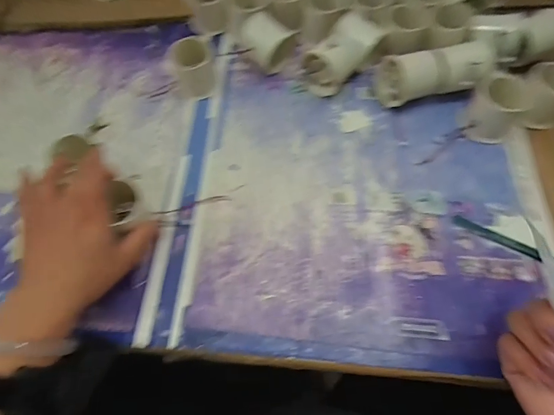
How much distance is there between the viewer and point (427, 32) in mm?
454

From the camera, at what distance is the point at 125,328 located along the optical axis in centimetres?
32.3

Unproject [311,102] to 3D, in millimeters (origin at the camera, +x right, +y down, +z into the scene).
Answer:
(42, -130, 455)

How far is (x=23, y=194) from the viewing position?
0.32 meters

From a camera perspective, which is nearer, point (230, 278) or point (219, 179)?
point (230, 278)

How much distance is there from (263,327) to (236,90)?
0.29 meters

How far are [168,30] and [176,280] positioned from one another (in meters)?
0.37

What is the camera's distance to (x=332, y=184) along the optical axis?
40.4 centimetres

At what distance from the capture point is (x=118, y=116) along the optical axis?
444 mm

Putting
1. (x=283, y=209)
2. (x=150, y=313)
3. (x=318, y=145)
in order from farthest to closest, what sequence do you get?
(x=318, y=145)
(x=283, y=209)
(x=150, y=313)

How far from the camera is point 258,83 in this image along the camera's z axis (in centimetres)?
46.3

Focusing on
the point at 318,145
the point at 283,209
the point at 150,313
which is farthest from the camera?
the point at 318,145

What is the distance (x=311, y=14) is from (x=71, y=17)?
369mm

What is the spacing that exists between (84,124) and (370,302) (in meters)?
0.39

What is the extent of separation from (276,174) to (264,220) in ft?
0.19

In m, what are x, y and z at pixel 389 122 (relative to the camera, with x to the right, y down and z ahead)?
(0.135, -0.103, 0.448)

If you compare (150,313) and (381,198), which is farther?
(381,198)

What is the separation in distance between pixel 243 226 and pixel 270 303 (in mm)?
84

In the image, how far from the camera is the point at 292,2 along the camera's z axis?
0.46 m

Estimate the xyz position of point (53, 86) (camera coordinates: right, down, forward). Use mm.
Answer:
(-298, -161, 470)

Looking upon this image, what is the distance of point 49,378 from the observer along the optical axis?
0.26 m

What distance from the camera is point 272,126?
44.1cm

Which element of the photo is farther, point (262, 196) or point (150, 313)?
point (262, 196)
